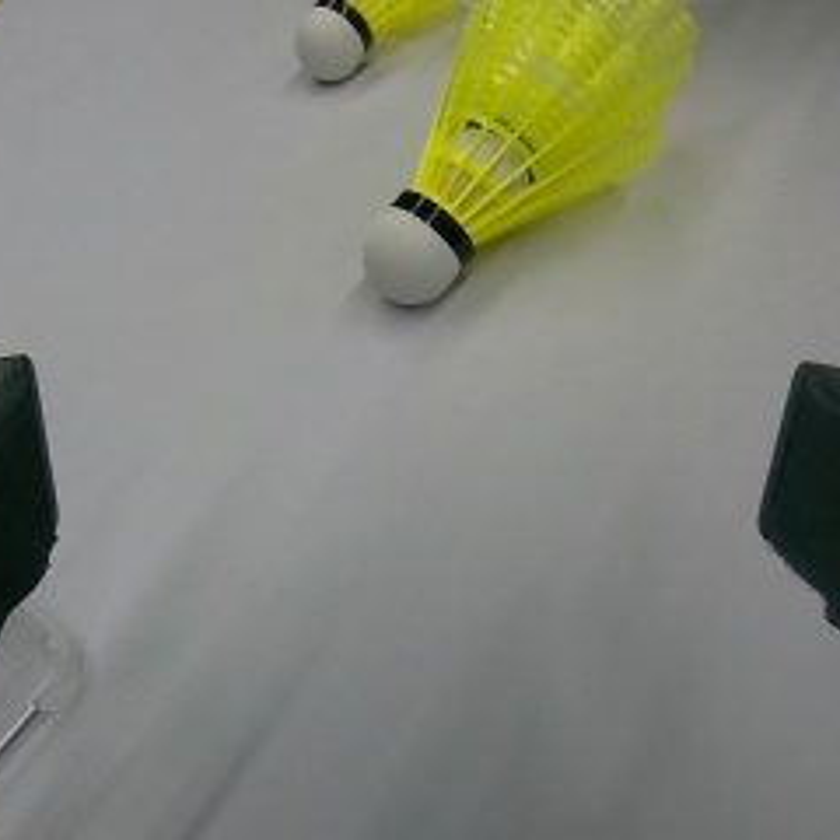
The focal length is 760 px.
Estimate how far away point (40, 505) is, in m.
0.083
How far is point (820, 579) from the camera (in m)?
0.079
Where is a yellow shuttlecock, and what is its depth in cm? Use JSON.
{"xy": [572, 68], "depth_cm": 20.4}
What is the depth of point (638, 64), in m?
0.209
